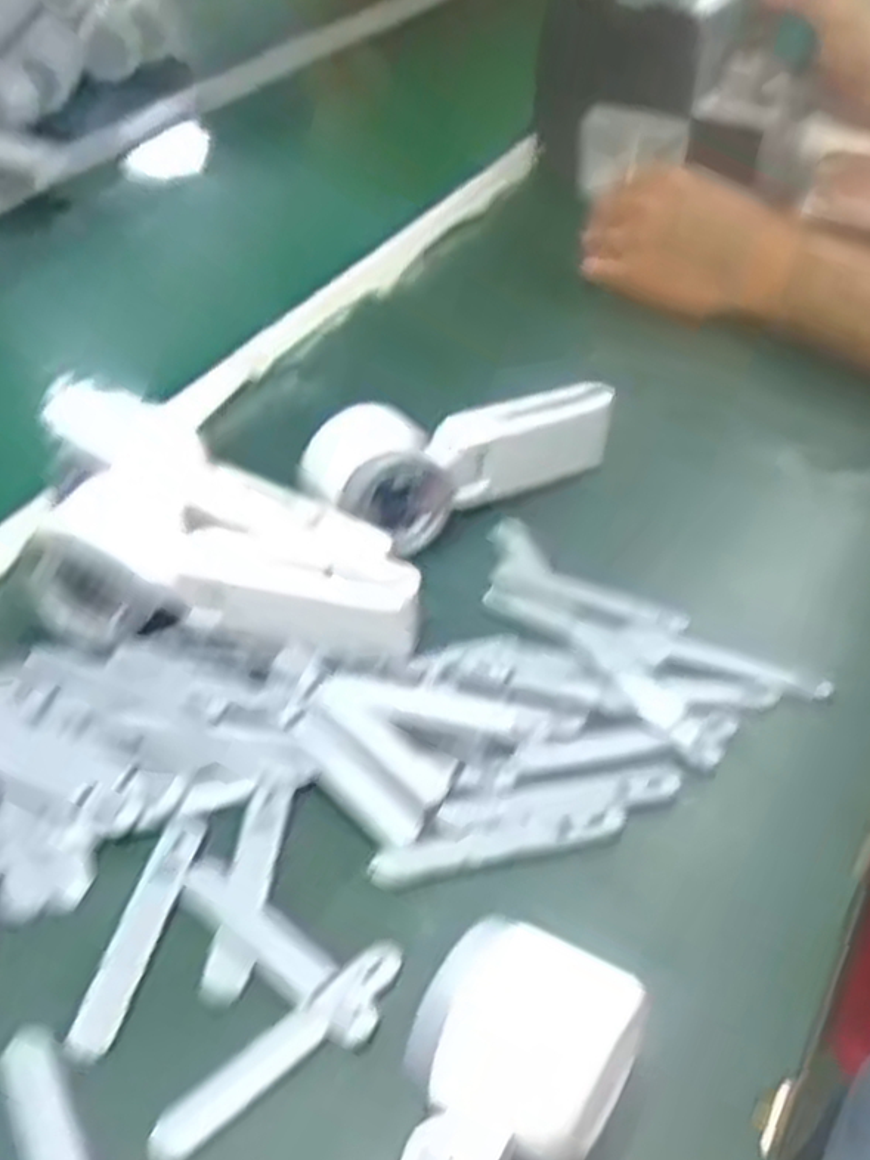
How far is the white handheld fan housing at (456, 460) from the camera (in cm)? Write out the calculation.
Opposite edges: (298, 478), (605, 449)
Physical size ≈ 15.4 cm
Apparent size = √((605 - 298)² + (478 - 449)²) = 308 px
Focal length ≈ 1160 px
Distance = focal length · physical size / apparent size = 1160 · 15.4 / 308 = 58.0 cm
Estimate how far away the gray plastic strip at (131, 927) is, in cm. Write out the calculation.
Opposite edges: (188, 818), (80, 1062)
Physical size ≈ 9.4 cm
Apparent size = √((188 - 80)² + (1062 - 818)²) = 267 px
Distance = focal length · physical size / apparent size = 1160 · 9.4 / 267 = 40.8 cm
